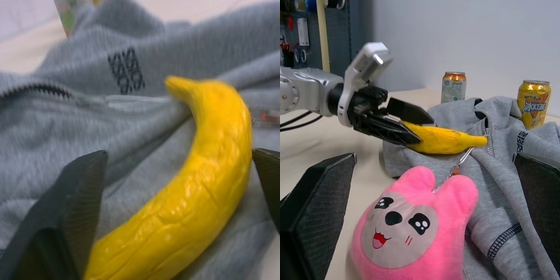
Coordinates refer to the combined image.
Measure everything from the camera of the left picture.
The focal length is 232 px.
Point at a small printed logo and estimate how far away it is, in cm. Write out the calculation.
Position in the image: (123, 70)
Edges: (119, 51), (133, 92)
Span in pixels = √((133 − 119)² + (92 − 51)²) = 43 px
True span ≈ 3.1 cm
Depth = focal length × true span / span in pixels = 232 × 3.1 / 43 = 16.7 cm
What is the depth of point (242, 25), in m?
0.151
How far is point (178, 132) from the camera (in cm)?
12.5
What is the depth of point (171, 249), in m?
0.074
